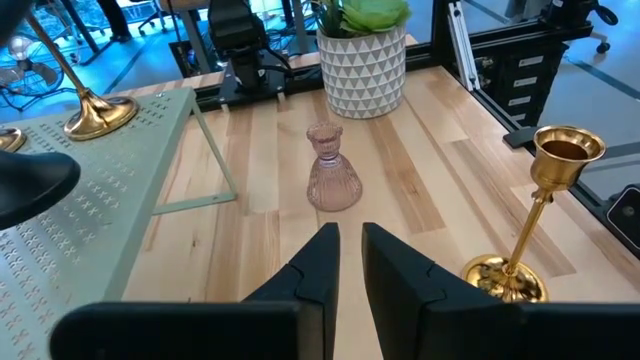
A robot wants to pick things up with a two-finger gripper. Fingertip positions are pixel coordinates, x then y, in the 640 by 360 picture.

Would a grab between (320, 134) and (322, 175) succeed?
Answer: Yes

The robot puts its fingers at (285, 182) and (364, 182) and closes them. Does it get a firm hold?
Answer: No

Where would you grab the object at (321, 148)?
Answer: [[291, 158], [365, 154]]

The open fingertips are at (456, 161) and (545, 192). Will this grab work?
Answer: No

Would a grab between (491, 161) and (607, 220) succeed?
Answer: Yes

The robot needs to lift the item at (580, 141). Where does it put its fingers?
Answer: [[507, 158], [609, 185]]

